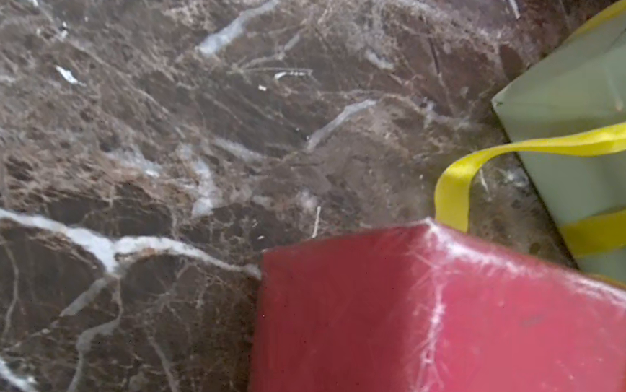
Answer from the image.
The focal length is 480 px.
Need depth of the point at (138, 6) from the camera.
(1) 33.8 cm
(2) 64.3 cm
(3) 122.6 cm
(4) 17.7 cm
4
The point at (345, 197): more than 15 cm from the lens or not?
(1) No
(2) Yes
2
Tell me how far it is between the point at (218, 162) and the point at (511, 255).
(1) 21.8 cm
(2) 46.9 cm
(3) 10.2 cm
3
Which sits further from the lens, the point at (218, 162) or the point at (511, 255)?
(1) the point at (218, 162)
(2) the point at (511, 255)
1
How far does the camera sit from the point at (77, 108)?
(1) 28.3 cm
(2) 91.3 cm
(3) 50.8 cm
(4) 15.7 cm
4
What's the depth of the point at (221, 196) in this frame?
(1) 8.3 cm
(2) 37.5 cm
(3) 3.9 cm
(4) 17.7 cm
4
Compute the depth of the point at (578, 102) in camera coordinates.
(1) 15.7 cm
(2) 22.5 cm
2
